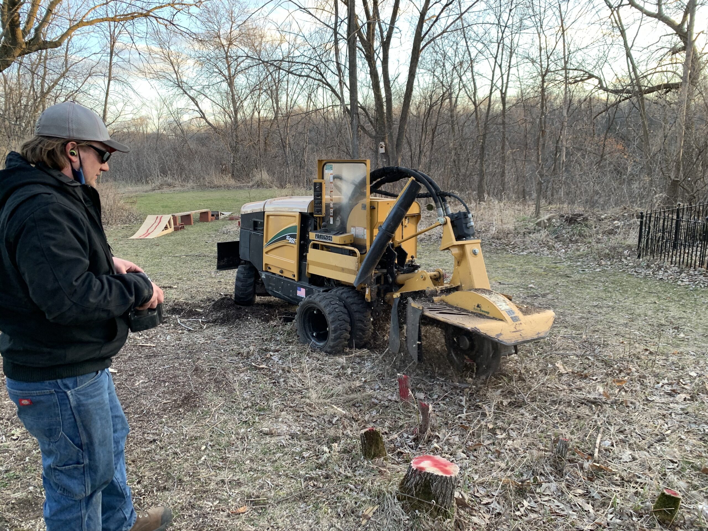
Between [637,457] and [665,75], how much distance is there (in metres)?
13.5

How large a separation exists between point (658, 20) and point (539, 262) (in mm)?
8241

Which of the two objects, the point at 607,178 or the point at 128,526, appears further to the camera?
the point at 607,178

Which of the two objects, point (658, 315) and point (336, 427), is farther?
point (658, 315)

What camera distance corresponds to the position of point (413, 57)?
1200cm

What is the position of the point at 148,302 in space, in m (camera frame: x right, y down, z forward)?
(-0.89, 0.16, 2.06)

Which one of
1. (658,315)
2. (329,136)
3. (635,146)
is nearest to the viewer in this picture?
(658,315)

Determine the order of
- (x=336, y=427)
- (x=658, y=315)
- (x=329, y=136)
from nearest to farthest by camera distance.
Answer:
(x=336, y=427), (x=658, y=315), (x=329, y=136)

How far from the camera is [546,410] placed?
12.3 feet

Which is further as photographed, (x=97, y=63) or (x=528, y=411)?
(x=97, y=63)

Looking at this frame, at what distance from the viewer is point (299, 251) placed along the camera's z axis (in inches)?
223

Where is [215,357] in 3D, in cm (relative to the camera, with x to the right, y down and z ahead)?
(-144, 95, 496)

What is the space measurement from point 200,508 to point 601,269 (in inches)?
319

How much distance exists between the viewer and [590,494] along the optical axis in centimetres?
283

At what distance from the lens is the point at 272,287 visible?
244 inches

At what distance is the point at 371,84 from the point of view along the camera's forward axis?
41.7 feet

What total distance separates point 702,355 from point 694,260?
13.7 ft

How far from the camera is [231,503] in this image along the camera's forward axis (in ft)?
9.26

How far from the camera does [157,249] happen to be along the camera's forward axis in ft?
38.2

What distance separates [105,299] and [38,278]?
24cm

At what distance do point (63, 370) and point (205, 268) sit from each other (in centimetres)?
757

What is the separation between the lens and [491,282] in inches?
313

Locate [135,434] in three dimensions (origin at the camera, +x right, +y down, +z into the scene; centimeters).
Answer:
(-160, 124, 351)
